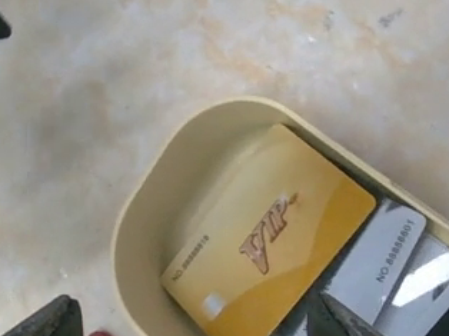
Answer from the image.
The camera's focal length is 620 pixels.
Question: 10 centimeters of clearance, enough for the gold VIP card? Answer yes or no.
Answer: Yes.

Question: Roughly how long would you say the gold VIP card is (centimeters)?
Answer: 8.4 centimeters.

